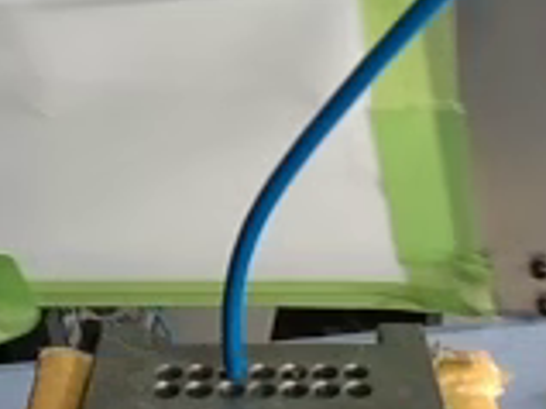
(1) Where along the depth axis is the point at <49, 8>, counting from the camera? A rough figure will do. Write numbers in words.
Solution: Forty-nine centimetres.
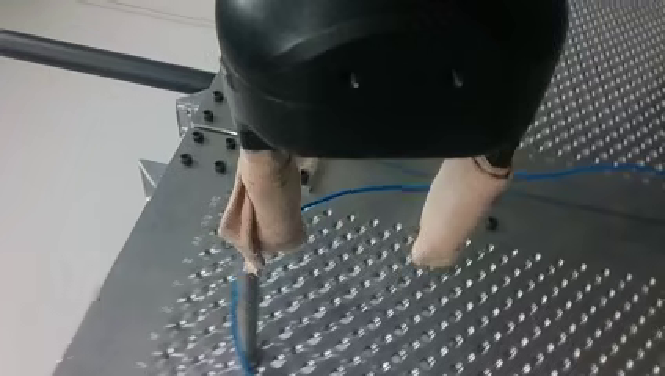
(2) Where along the depth axis is the thin dark metal post located at <247, 312>, counting from the camera? A rough figure will do. Write numbers in words.
Solution: Twenty-six centimetres.
